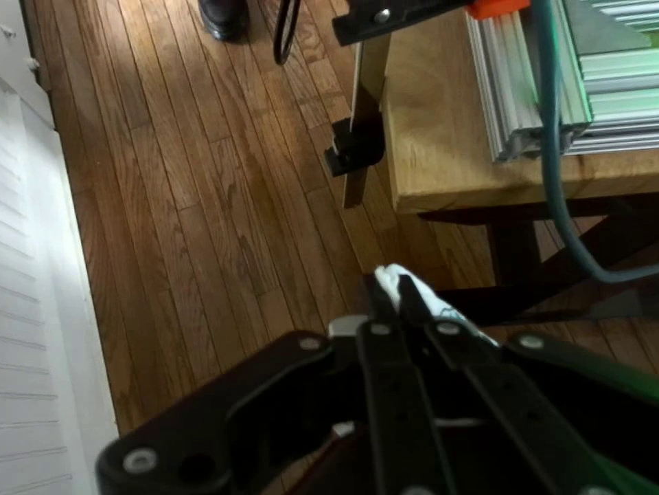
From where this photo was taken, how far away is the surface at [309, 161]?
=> 1.200 meters
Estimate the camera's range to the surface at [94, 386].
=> 1.017 meters
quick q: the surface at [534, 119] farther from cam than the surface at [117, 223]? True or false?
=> false
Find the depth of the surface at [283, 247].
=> 1.139 meters
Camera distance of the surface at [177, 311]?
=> 1.110 meters
